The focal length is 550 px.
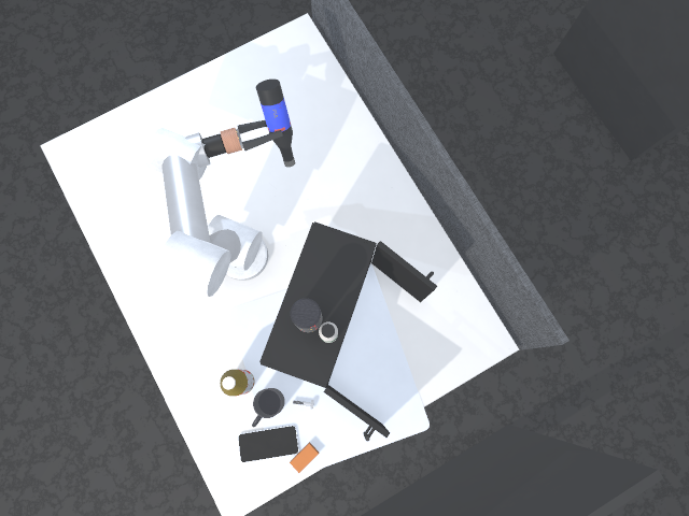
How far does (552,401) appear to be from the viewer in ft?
7.076

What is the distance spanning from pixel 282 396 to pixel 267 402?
0.052 m

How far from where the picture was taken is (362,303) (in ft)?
5.044

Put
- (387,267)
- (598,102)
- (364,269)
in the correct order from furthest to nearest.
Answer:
(598,102) → (387,267) → (364,269)

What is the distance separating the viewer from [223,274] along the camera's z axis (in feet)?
3.979

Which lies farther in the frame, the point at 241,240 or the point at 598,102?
the point at 598,102

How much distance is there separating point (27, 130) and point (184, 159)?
148.5 cm

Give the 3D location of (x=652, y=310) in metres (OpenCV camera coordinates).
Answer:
(1.265, 0.214, 2.236)

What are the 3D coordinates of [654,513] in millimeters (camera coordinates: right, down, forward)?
(1178, 973, 2074)

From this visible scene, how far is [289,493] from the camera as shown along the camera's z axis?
2.077 meters

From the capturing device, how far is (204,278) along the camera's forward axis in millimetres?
1131

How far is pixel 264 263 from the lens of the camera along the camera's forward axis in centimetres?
152.8

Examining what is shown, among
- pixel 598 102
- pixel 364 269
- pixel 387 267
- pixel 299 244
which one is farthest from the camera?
pixel 598 102

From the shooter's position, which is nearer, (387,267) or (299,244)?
(387,267)

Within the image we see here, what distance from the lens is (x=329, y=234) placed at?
1337 millimetres

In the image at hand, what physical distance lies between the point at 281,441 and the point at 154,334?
1.503 ft

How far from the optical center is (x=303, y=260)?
1.323 meters

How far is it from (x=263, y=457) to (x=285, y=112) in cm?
89.9

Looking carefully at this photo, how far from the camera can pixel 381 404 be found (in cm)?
148.1

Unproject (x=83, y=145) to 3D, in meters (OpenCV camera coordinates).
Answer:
(-0.781, -0.337, 1.631)

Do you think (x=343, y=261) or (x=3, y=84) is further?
(x=3, y=84)

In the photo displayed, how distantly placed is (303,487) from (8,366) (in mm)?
1264

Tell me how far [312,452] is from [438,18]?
200.6cm
